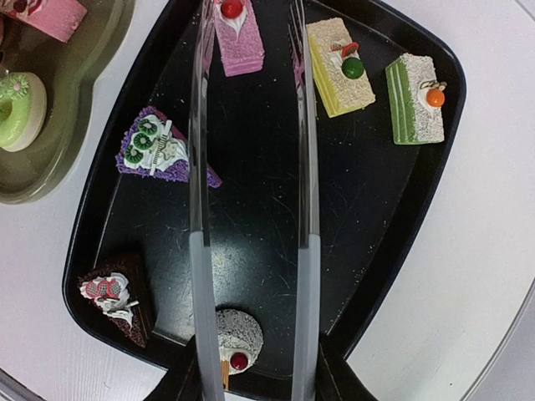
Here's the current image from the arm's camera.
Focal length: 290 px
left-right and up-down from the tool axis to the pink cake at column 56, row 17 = left: 15.7 centimetres and up: 14.9 centimetres
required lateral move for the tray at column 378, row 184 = right
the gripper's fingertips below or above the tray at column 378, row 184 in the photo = below
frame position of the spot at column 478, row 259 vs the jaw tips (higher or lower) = higher
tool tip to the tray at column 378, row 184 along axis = 13.7 centimetres
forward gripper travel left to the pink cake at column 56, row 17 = 14.1 centimetres
